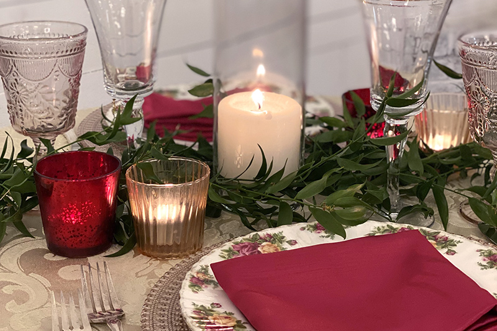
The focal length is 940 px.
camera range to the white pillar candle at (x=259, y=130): 838 millimetres
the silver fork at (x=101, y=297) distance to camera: 690 millimetres
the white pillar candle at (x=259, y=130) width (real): 77 millimetres
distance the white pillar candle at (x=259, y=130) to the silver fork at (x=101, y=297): 228 millimetres
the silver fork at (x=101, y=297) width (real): 22 millimetres
